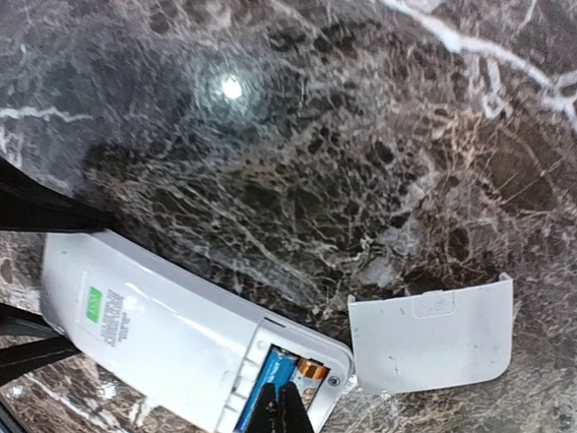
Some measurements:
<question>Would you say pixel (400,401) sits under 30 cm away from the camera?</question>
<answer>Yes</answer>
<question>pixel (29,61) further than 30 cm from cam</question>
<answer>No</answer>
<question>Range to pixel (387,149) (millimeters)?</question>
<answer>About 109 mm</answer>
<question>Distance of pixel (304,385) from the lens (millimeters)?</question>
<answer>About 108 mm</answer>
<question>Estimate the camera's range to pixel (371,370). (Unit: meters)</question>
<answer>About 0.106 m</answer>
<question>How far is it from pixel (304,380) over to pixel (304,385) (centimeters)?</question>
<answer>About 0.2 cm</answer>
